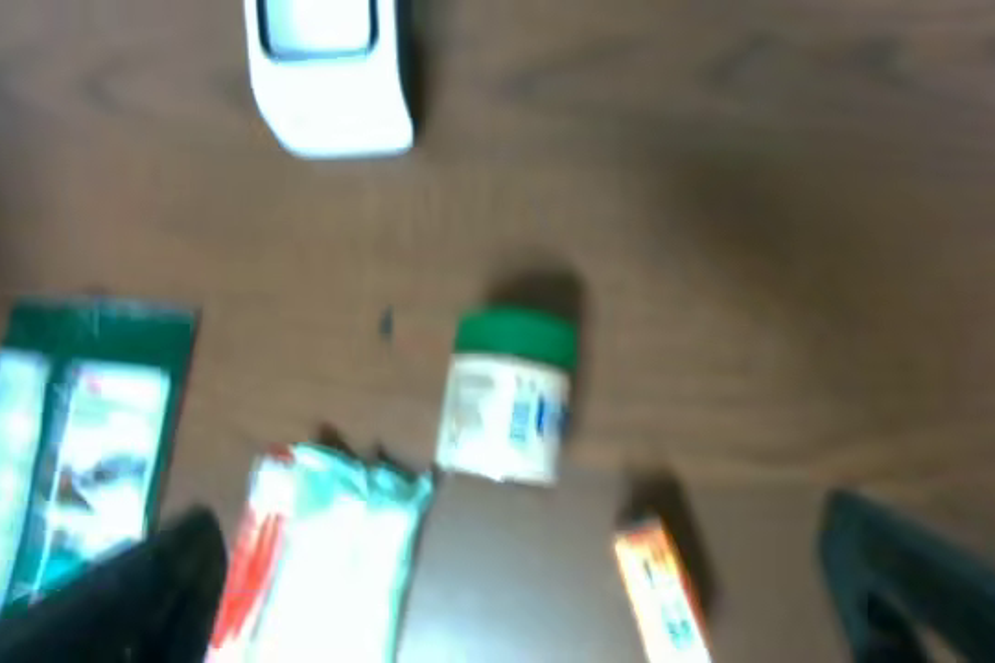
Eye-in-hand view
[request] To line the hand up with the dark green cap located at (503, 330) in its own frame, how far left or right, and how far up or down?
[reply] Left by 0.003 m, down by 0.054 m.
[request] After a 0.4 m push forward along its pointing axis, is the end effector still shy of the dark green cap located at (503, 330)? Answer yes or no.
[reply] No.
